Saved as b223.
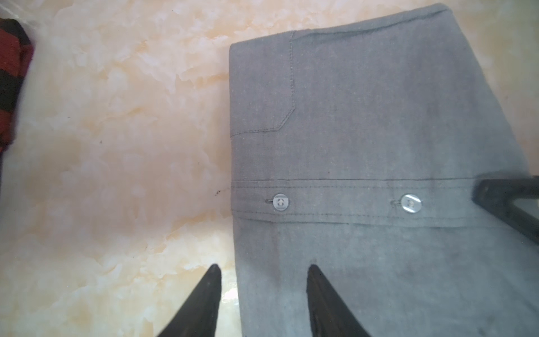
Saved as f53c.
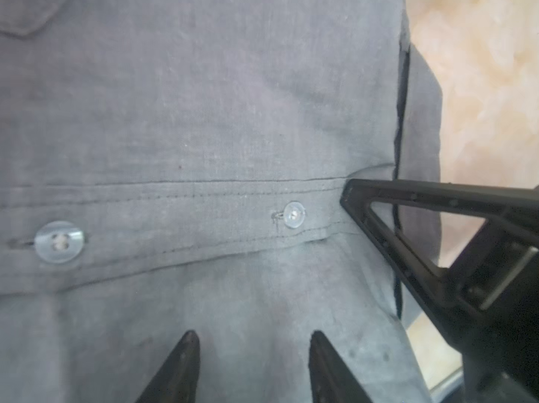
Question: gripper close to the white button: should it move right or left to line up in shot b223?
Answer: right

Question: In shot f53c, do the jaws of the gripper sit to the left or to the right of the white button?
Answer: right

